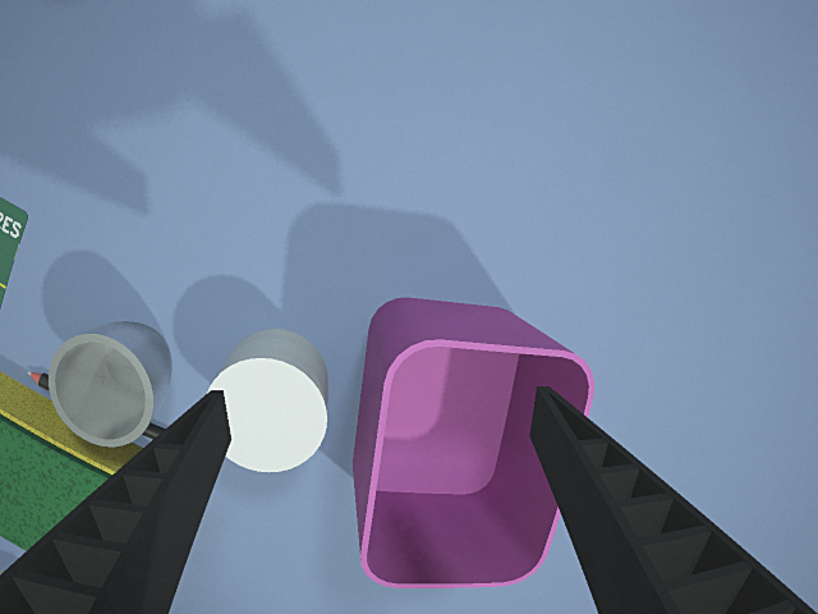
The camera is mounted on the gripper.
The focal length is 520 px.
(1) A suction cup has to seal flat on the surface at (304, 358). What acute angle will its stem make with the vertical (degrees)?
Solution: 90
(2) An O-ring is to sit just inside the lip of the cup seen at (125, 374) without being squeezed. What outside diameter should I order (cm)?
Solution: 4
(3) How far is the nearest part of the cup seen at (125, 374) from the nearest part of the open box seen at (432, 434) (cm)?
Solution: 8
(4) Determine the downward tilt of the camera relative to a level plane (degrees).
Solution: 76
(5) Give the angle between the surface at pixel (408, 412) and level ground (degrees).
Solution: 0
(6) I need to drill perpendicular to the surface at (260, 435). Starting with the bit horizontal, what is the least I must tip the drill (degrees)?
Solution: 90
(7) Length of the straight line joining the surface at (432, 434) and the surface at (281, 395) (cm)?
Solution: 8
